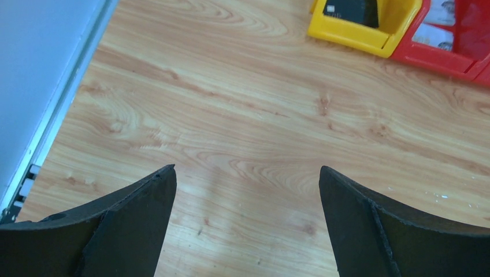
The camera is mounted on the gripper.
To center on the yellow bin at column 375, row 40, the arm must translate right.
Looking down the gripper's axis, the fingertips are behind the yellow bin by 23 centimetres.
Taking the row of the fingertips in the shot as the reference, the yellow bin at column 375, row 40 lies above it.
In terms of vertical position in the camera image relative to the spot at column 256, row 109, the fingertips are further down.
